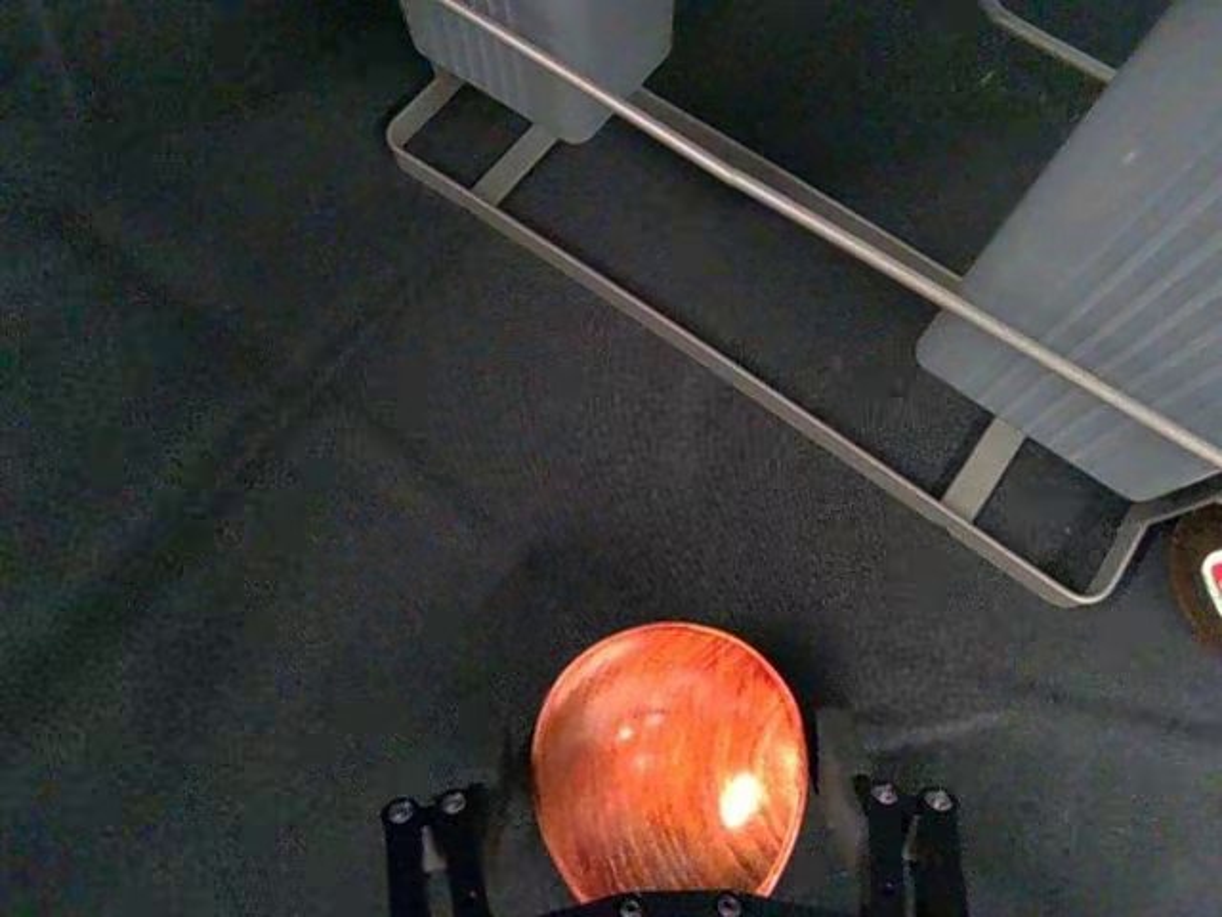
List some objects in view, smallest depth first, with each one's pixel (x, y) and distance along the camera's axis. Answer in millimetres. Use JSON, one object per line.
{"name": "gray plastic container", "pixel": [1112, 260], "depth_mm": 115}
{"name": "gray plastic container", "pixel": [617, 44], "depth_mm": 172}
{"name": "brown round object", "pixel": [667, 755], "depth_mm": 173}
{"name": "gray metal rack", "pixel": [724, 159], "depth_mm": 234}

